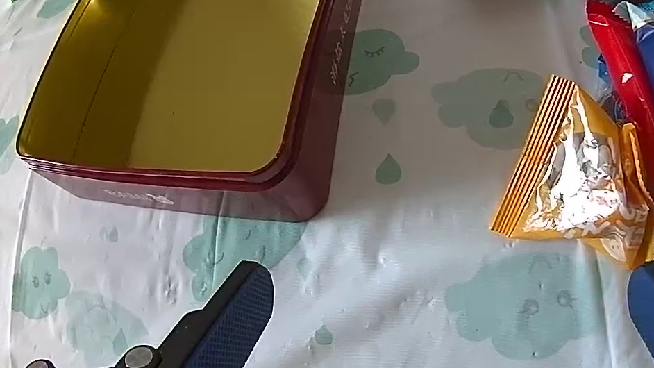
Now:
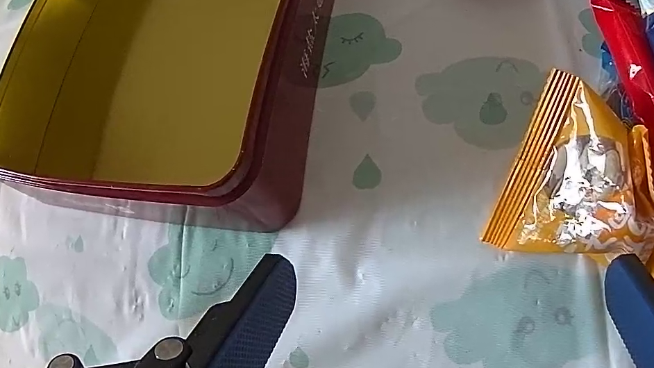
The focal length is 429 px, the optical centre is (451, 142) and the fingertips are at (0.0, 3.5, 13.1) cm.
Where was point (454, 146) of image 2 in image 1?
[466, 146]
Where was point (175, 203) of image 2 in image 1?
[217, 190]
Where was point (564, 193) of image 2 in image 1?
[563, 184]
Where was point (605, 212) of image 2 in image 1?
[598, 199]
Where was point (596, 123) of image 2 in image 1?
[590, 122]
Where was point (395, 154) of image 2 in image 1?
[414, 153]
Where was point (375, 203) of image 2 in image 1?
[395, 196]
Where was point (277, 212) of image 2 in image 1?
[308, 203]
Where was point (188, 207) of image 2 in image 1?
[225, 198]
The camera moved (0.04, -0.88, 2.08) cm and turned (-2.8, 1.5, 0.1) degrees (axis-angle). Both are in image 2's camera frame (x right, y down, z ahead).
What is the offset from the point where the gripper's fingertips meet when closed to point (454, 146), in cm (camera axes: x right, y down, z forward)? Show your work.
Same point in image 1: (466, 146)
Lens distortion: small
Corrected for the turn = (466, 146) rotated by (2.8, -1.5, -0.1) degrees = (455, 125)
Parallax in y = 125 − 146 = -21 px
Pixels from centre = 125 − 142 = -17 px
Depth = (focal length × move down − pixels from centre × move ahead) ÷ parallax = (429 × (-0.88) − (-17) × 2.08) ÷ (-21) = (-377.52 − (-35.36)) ÷ (-21) = -342.16 ÷ (-21) = 16.3 cm
Right of the camera = (x − centre x) × depth ÷ focal length = (454 − 451) × 16.3 ÷ 429 = 0.1 cm
Down from the camera = (y − centre y) × depth ÷ focal length = (146 − 142) × 16.3 ÷ 429 = 0.2 cm
From the fingertips = (right, down, depth) − fingertips = (0.1, 0.2, 16.3) − (0.0, 3.5, 13.1) = (0.1, -3.3, 3.2) cm
Is that point where the fingertips would close? no
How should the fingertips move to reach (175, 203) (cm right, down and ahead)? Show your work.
Same point in image 1: (217, 190)
Lens distortion: too large to triangulate
Estimated depth ≈ 11.5 cm
Right of the camera ≈ -8.8 cm
Down from the camera ≈ 1.9 cm
From the fingertips = (right, down, depth) − fingertips = (-8.8, 1.9, 11.5) − (0.0, 3.5, 13.1) = (-8.8, -1.6, -1.6) cm
Is that point where the fingertips would close? no
